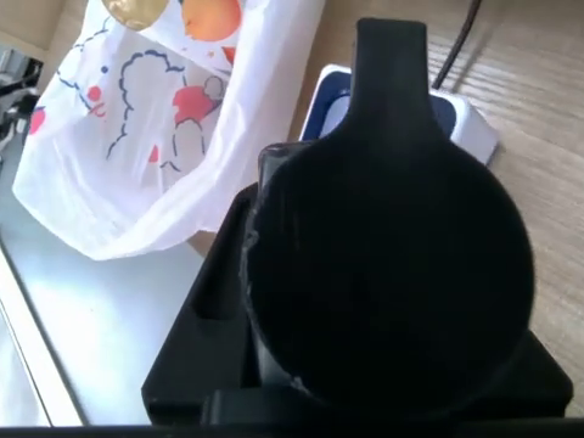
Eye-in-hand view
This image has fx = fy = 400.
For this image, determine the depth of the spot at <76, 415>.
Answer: From the lens, the spot at <76, 415> is about 159.9 cm away.
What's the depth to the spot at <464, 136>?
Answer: Looking through the camera, the spot at <464, 136> is about 18.9 cm away.
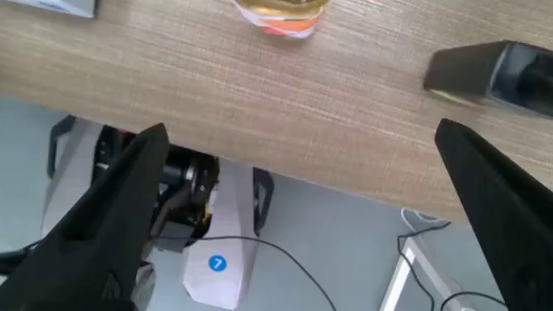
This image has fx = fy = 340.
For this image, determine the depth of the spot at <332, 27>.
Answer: From the lens, the spot at <332, 27> is about 26.7 cm away.
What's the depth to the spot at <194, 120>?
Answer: Looking through the camera, the spot at <194, 120> is about 28.5 cm away.
